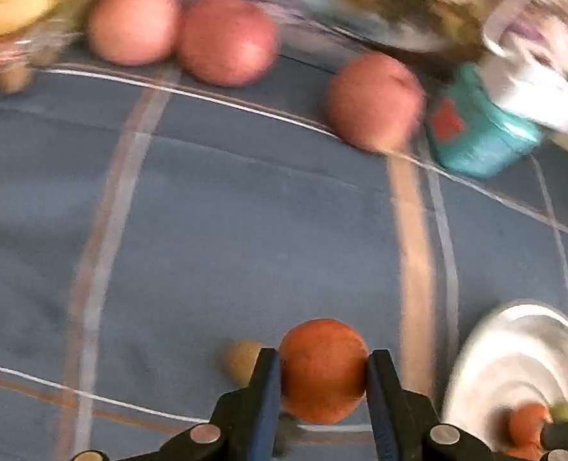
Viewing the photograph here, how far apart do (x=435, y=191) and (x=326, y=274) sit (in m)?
0.14

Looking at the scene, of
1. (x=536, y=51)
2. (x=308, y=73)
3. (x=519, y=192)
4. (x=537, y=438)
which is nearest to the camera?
(x=537, y=438)

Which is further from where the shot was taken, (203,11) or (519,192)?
(519,192)

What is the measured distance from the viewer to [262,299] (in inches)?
8.67

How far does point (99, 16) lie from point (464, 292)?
339 millimetres

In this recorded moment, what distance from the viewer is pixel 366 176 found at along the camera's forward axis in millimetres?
290

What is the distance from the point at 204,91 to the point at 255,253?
0.13 metres

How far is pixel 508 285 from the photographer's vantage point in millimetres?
293

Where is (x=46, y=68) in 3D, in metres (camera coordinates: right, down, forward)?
(-0.183, -0.125, 0.242)

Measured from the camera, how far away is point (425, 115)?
0.36 m

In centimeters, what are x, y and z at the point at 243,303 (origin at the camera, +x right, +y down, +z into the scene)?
(-2.3, 4.1, 21.5)

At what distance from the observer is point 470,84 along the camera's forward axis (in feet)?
0.96

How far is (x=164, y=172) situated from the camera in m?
0.24

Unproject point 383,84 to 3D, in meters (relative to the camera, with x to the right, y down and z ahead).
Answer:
(0.070, -0.107, 0.264)

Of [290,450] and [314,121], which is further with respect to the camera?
[314,121]

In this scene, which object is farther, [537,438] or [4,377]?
[537,438]

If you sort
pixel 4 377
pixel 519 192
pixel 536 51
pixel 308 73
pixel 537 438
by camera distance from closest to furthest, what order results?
pixel 4 377
pixel 537 438
pixel 536 51
pixel 308 73
pixel 519 192

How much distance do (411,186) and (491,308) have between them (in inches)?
4.61

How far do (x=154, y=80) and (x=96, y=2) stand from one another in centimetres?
8.1

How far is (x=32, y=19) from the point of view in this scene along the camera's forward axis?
0.642 feet

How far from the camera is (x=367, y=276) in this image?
0.25 m

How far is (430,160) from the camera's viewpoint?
33.3cm

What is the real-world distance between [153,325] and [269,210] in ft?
0.33
